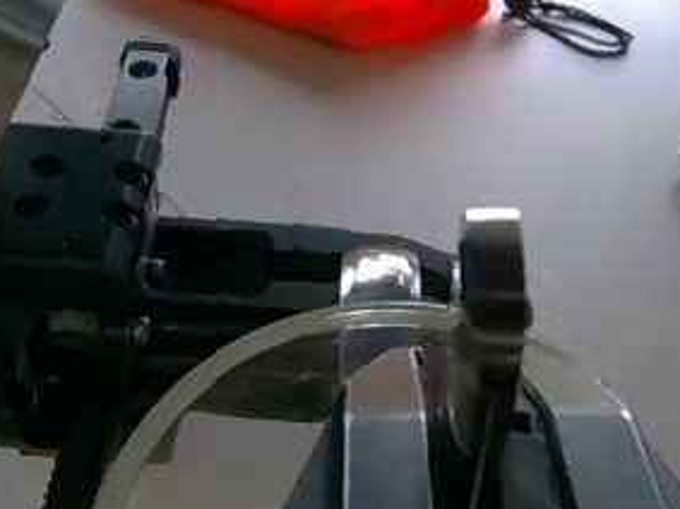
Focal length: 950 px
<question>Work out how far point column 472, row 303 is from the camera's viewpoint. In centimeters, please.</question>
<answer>6.7 cm</answer>
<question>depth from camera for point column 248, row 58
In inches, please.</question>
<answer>18.6 in</answer>
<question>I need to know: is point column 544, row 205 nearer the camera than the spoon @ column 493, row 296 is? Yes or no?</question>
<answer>No</answer>
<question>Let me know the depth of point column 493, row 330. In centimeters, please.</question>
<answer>6.6 cm</answer>
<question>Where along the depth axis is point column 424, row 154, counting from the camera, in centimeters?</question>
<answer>43.3 cm</answer>
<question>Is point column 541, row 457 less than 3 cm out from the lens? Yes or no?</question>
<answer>No</answer>
